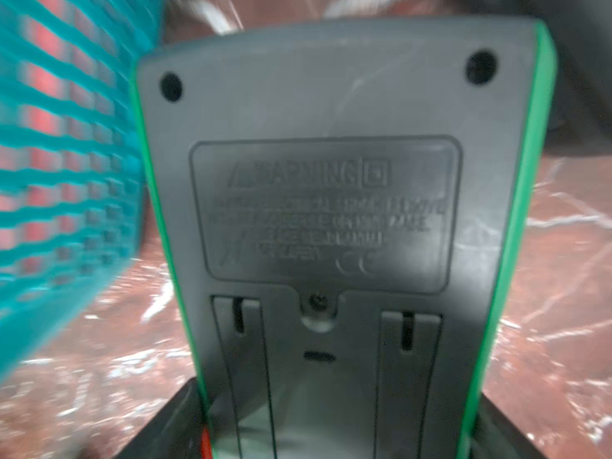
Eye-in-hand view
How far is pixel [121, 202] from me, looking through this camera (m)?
Approx. 0.141 m

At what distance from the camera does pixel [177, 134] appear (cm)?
Approx. 6.2 cm

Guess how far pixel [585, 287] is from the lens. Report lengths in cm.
Approx. 13.7 cm

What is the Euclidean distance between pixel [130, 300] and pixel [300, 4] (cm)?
Approx. 18.4 cm

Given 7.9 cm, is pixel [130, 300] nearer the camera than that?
Nope

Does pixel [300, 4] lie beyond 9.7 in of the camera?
Nope

